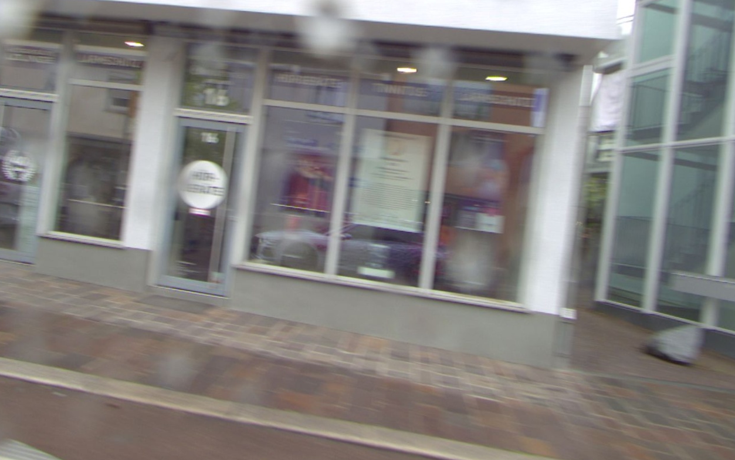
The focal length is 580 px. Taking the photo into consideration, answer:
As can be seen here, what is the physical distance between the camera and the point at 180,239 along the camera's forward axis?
8310 millimetres

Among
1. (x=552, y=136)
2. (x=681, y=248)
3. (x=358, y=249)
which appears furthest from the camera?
(x=681, y=248)

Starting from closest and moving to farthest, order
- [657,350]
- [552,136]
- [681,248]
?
[552,136] < [657,350] < [681,248]

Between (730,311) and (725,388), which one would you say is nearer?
(725,388)

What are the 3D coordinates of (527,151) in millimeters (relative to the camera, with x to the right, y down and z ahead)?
(1999, -955, 7489)

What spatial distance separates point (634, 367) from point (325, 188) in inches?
176

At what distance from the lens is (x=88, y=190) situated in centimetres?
1435

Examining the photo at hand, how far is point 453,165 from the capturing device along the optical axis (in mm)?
10547

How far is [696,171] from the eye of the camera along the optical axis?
1323cm

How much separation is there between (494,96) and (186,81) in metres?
3.89

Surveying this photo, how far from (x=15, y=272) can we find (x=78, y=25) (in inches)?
125

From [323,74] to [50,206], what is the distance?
13.6 feet

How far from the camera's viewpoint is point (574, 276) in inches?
275

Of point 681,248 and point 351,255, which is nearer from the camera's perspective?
point 351,255

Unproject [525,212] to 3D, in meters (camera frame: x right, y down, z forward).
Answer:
(2.08, -0.23, 7.92)

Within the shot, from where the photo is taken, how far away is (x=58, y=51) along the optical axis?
335 inches

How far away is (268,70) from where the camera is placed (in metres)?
7.19

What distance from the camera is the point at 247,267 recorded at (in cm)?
721

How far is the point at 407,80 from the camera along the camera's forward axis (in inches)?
319

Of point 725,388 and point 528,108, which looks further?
point 725,388

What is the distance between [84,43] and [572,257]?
287 inches

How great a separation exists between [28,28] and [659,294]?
11.1 metres

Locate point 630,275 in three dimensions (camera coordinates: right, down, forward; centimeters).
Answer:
(605, 100, 1414)
